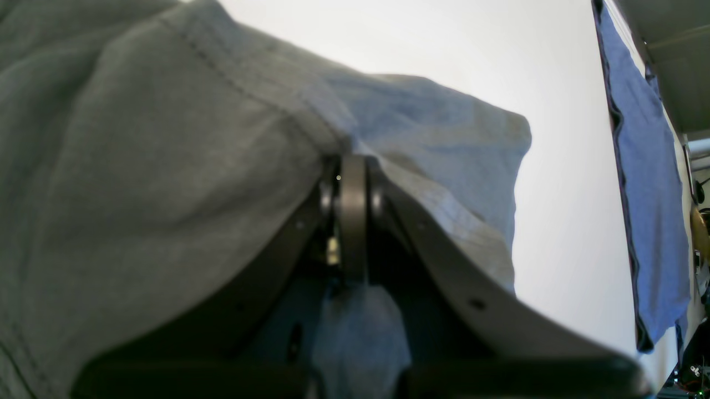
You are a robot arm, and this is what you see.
The nearer to the camera, of the point at 454,348 and the point at 168,234, is the point at 454,348.
The T-shirt at 138,165 lies at roughly 9 centimeters from the camera.
The range from the camera to the point at 394,233 is 8 centimeters.
A straight line from the point at 168,234 to the T-shirt at 138,165 would be 2 centimeters long.
distance from the point at 454,348 to the point at 248,66 is roughly 11 centimeters
Along the camera's viewing axis, the point at 297,113 is 11 centimeters out.
The distance separating the point at 394,233 and the point at 297,113 is roughly 6 centimeters.
Measured from the camera, the point at 262,106 is 11 centimeters away.
